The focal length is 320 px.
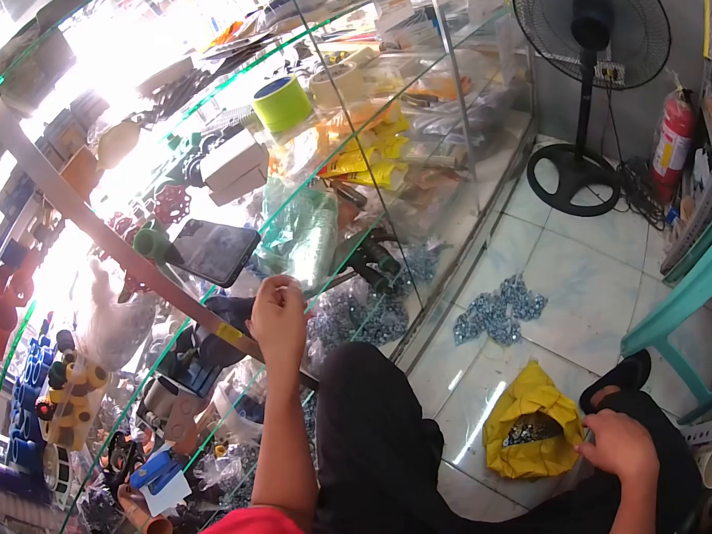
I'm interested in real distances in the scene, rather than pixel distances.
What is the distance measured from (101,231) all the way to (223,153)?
0.245 metres

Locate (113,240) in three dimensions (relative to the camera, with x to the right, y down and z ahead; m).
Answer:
(-0.227, -0.023, 0.234)

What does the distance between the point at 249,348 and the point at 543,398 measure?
577mm

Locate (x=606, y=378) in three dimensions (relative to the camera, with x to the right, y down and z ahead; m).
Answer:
(0.628, 0.285, 0.580)

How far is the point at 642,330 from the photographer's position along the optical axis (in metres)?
0.586

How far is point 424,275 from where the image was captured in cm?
83.3

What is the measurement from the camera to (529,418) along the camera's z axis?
0.672 metres

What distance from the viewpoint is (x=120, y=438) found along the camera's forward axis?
442mm

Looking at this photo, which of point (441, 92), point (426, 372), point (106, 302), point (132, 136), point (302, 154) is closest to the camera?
point (132, 136)

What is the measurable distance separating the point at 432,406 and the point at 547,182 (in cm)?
92.2

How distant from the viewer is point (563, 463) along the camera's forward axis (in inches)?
19.58

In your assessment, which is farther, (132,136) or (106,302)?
(106,302)

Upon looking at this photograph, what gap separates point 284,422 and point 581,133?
119.0cm

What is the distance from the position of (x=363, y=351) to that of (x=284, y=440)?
0.705 feet

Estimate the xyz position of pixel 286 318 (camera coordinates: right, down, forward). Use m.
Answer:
(-0.086, 0.063, 0.385)

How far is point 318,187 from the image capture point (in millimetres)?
614

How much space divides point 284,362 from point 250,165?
0.270m

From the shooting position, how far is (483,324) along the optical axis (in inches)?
33.36

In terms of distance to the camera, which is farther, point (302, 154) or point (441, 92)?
point (441, 92)

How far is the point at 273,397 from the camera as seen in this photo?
14.46 inches

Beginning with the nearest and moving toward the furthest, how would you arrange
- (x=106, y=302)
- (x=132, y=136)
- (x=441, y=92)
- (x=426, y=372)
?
(x=132, y=136), (x=106, y=302), (x=441, y=92), (x=426, y=372)

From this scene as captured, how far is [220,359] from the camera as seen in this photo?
17.51 inches
